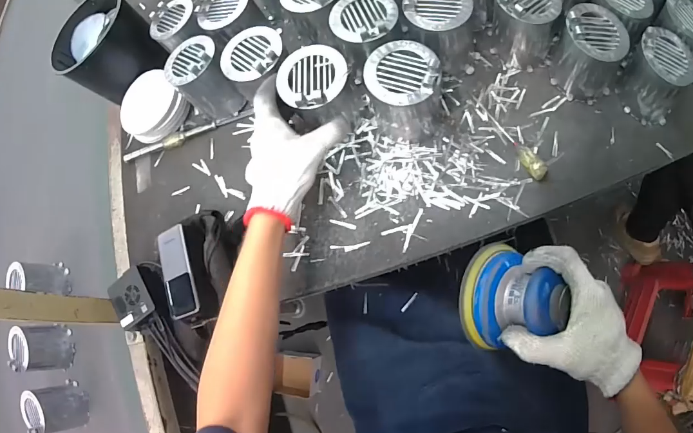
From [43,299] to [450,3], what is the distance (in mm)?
647

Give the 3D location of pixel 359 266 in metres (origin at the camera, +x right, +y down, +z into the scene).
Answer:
(0.017, 0.064, 0.503)

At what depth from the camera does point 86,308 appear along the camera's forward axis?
0.47m

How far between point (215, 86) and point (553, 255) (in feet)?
1.58

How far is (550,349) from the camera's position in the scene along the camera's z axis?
1.033ft

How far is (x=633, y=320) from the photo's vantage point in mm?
900

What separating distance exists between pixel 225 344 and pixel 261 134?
0.23 meters

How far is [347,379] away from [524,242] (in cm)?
37.6

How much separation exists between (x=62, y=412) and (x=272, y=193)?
597 mm

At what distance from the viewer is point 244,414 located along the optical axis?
1.077ft

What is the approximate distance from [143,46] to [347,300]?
1.870 feet

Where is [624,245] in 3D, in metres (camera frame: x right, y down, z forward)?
(0.918, 0.098, 1.065)

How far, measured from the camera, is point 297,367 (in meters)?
1.18

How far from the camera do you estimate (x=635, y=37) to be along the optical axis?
0.39 metres

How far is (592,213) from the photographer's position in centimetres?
115.0

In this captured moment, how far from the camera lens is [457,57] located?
0.48 m

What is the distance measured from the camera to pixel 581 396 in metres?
0.43

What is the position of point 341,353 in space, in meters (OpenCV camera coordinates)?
(-0.005, 0.228, 0.633)

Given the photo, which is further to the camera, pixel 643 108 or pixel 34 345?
pixel 34 345
